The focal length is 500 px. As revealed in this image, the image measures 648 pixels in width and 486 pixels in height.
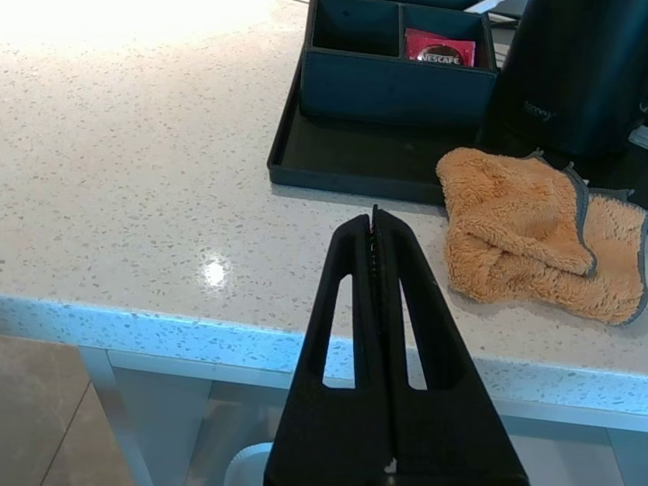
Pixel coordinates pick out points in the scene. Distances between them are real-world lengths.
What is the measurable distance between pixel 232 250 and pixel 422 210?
136mm

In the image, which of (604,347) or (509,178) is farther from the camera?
(509,178)

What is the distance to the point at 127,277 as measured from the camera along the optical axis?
0.278m

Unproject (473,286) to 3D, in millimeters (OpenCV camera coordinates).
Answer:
(83, 25, 275)

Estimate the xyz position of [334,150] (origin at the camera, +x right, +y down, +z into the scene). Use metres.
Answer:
(0.008, -0.073, 0.394)

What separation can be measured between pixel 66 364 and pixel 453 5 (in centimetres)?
118.3

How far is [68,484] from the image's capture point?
0.993m

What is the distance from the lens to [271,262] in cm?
29.5

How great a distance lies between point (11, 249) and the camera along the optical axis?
28.7 centimetres

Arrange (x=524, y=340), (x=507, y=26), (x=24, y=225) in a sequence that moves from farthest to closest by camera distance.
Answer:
(x=507, y=26) > (x=24, y=225) > (x=524, y=340)

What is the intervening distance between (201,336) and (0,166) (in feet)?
0.675

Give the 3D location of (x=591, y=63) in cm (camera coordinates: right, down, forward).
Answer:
(20.7, -13.9, 37.7)

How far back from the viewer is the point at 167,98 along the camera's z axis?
434 millimetres

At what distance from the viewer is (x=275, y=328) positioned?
260mm

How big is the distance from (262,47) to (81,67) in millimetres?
182

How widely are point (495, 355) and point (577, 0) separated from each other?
11.20 inches

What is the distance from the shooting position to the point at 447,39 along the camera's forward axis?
45.5 centimetres

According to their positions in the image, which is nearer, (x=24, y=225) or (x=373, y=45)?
(x=24, y=225)

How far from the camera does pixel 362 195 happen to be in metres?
0.352

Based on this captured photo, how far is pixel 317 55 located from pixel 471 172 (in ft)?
0.518

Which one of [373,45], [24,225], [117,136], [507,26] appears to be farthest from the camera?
[507,26]

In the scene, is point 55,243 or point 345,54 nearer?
point 55,243

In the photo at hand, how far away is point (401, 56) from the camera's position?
1.290 ft
